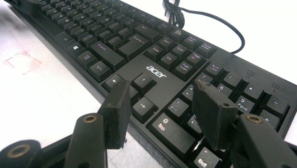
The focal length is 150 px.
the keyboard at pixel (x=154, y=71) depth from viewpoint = 0.153m
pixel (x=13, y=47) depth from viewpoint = 0.207m
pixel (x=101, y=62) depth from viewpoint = 0.158m
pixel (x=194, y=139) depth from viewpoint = 0.110m
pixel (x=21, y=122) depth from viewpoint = 0.140m
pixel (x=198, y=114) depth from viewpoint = 0.091m
